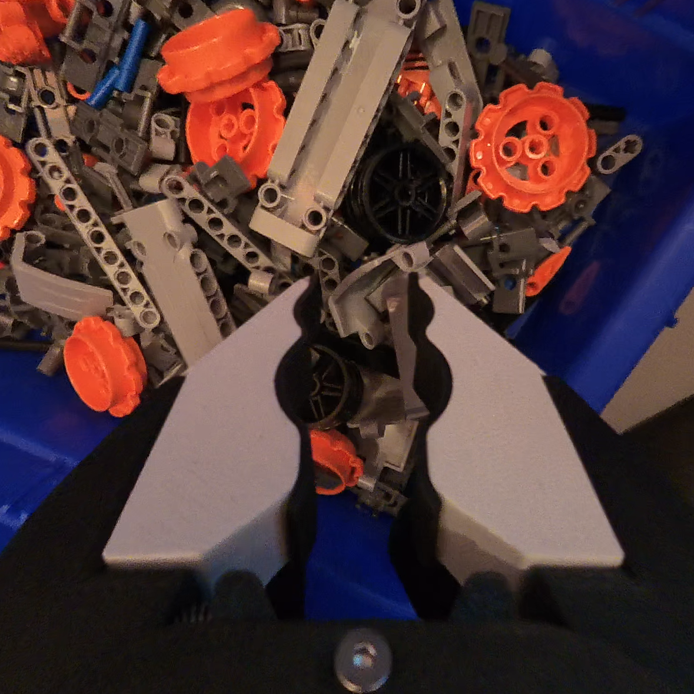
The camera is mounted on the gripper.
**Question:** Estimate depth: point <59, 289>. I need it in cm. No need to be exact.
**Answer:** 18 cm.

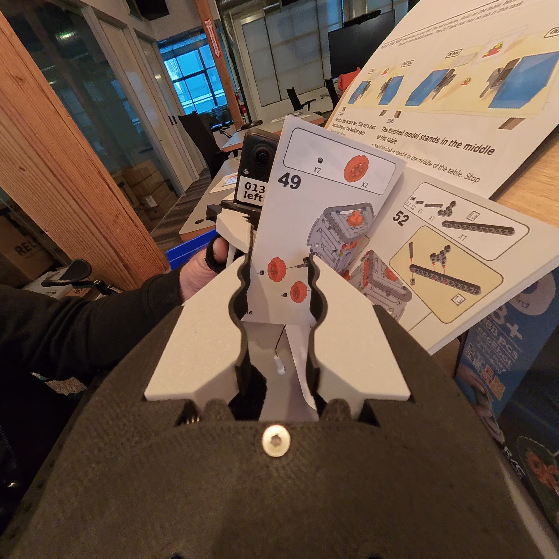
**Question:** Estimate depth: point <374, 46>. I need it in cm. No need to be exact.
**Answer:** 439 cm.

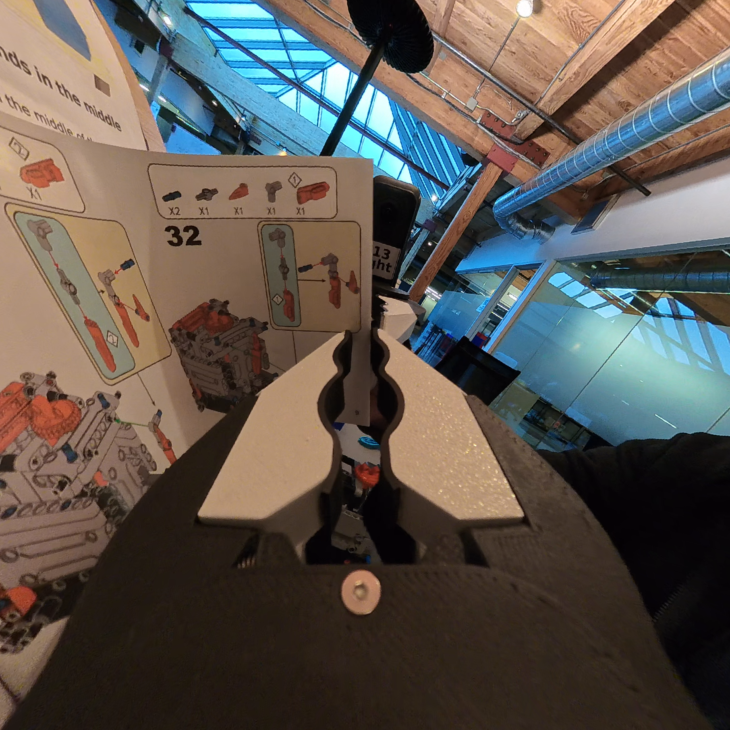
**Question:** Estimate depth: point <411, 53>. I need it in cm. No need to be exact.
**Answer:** 138 cm.

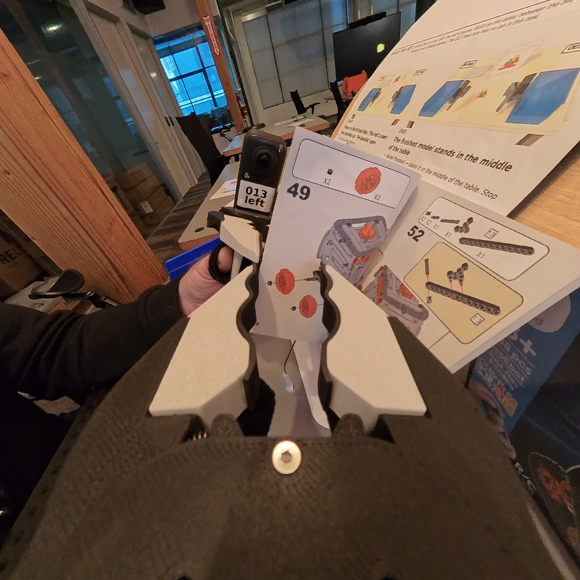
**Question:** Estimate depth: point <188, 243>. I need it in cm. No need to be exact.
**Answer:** 79 cm.

